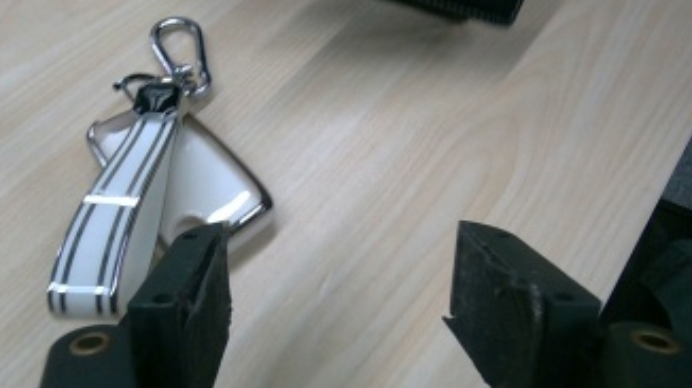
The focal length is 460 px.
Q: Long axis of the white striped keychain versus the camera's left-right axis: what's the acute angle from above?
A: Around 88 degrees
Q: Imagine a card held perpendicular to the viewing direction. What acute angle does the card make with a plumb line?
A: Around 60 degrees
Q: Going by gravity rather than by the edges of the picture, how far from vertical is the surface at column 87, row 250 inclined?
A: Around 84 degrees
